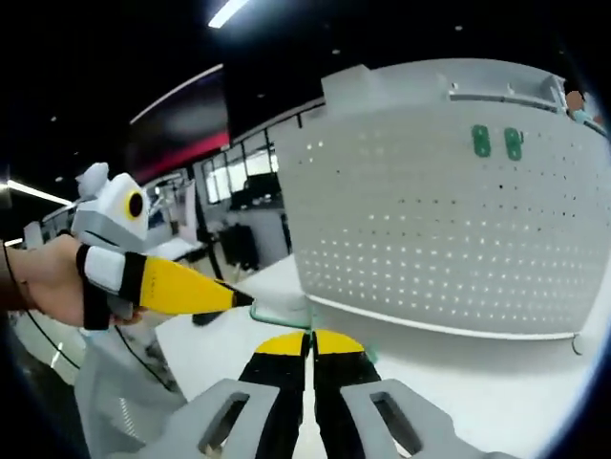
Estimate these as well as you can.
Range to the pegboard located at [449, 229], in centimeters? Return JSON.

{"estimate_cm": 24.0}

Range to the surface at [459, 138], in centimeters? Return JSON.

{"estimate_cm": 18.8}

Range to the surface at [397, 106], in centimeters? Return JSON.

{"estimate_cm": 22.4}

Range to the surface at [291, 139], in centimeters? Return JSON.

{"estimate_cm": 35.7}

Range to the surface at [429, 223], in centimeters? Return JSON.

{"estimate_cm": 25.7}

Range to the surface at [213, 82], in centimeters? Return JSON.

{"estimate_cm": 49.2}

